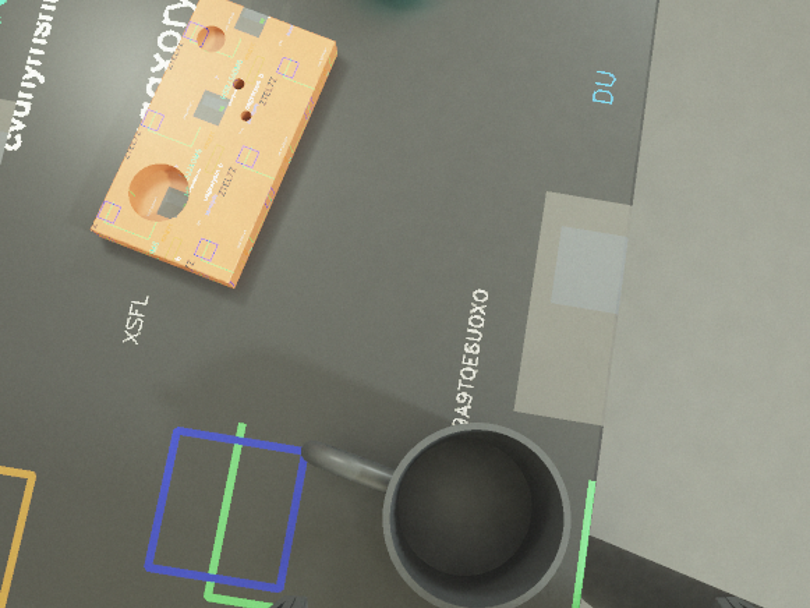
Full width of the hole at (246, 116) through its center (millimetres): 6 millimeters
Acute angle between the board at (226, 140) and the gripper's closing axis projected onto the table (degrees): 69 degrees
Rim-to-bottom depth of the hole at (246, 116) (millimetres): 7 millimeters
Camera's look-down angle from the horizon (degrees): 79 degrees
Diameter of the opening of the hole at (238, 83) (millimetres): 6 millimeters
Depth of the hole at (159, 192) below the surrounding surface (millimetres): 10 millimeters
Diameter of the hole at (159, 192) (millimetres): 30 millimeters
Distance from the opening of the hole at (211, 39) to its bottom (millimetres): 5 millimeters
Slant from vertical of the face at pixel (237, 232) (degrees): 90 degrees
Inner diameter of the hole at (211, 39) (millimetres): 15 millimeters
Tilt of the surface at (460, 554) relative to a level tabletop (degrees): 0 degrees
